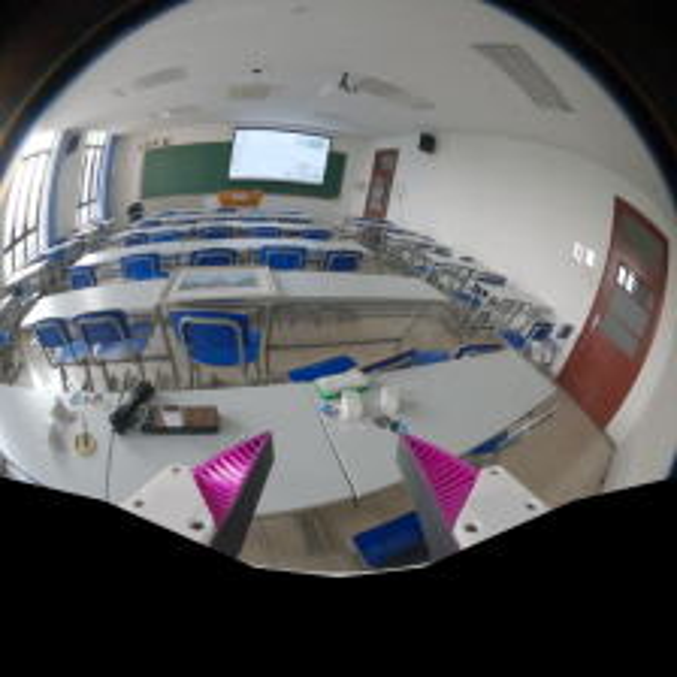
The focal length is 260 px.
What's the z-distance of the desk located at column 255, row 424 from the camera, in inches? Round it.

About 25 in.

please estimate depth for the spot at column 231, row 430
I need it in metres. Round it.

About 0.60 m.

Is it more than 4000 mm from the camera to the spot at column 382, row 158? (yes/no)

Yes.

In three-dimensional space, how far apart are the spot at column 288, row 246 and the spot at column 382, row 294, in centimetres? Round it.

About 97 cm.

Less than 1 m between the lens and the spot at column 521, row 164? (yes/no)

No.

